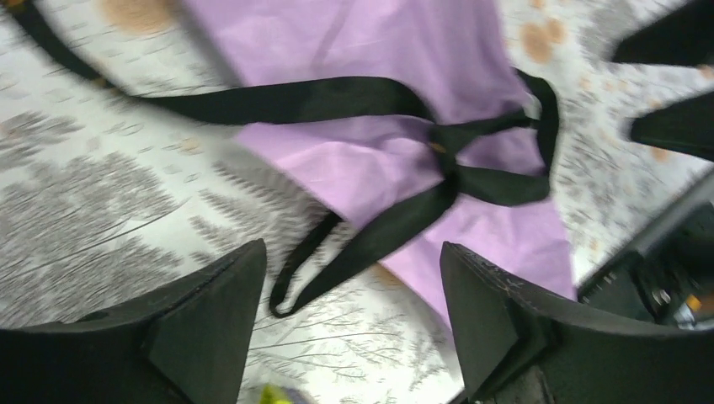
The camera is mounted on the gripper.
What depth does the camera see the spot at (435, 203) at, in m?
approximately 0.205m
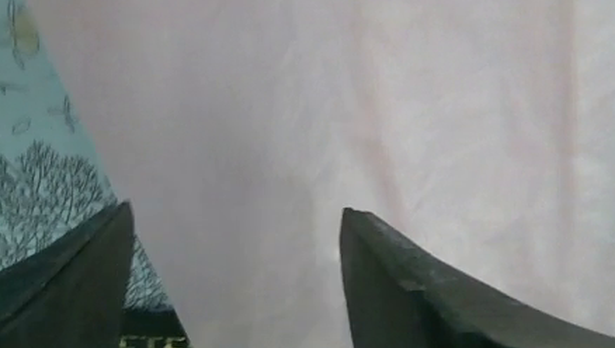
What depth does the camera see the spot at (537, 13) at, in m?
approximately 0.255m
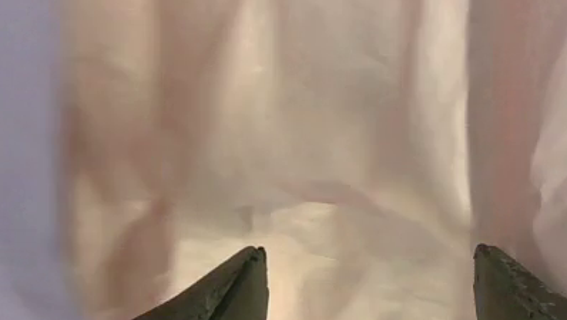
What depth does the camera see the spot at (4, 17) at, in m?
approximately 0.128m
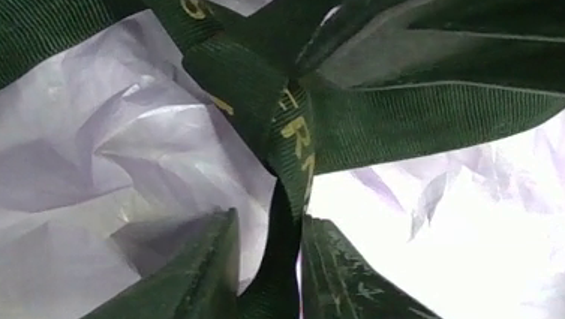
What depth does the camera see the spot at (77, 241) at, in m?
approximately 0.132m
